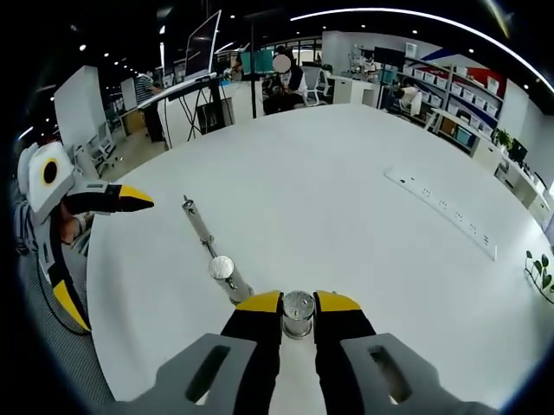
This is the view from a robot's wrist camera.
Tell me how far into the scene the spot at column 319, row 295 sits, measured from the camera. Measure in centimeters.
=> around 10.5 centimeters
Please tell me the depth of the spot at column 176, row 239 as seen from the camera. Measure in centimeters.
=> around 21.1 centimeters
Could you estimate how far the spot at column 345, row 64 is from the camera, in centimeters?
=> around 359.0 centimeters
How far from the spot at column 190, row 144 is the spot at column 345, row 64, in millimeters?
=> around 5281 millimeters
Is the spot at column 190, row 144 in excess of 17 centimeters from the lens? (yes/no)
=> yes
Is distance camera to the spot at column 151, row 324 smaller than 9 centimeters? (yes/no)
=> no
